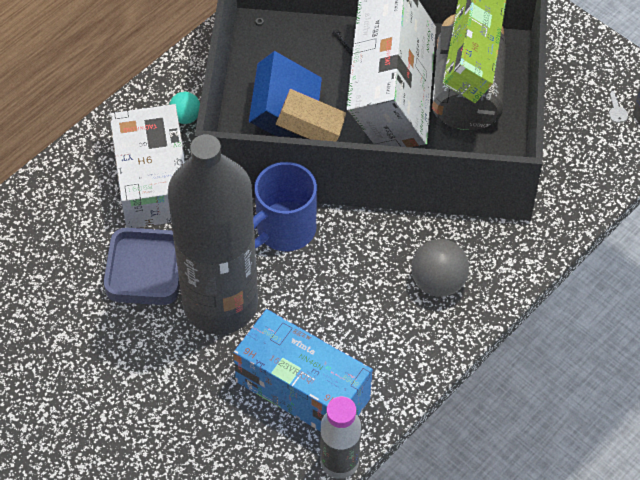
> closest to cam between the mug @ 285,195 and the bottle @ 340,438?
It's the bottle.
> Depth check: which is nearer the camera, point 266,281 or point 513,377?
Point 266,281, I think.
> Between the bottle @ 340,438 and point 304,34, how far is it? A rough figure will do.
My estimate is 2 feet.
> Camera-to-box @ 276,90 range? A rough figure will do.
Close to 6 feet.
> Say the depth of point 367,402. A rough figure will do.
6 feet from the camera.
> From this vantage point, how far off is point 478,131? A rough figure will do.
Estimated at 7 feet.
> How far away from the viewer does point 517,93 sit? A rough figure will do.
The camera is 7 feet from point 517,93.
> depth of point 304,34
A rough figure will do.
7 feet from the camera.
